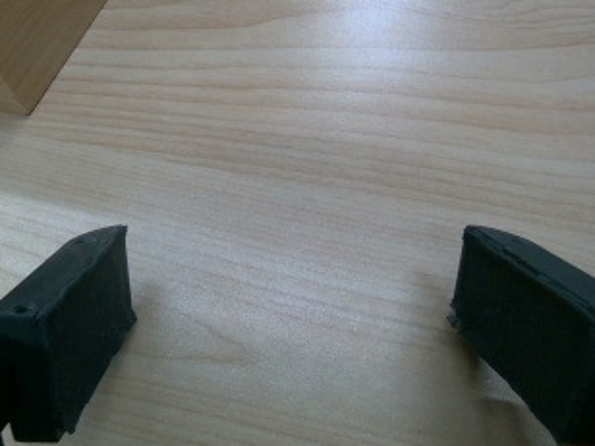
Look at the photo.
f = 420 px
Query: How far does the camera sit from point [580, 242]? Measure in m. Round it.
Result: About 0.12 m
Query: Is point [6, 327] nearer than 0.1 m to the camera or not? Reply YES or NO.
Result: YES
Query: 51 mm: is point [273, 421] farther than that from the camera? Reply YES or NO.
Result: YES
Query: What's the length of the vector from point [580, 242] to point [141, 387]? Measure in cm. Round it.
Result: About 12 cm
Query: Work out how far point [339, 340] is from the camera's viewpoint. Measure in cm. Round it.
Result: About 10 cm
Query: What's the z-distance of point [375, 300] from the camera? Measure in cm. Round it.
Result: About 11 cm
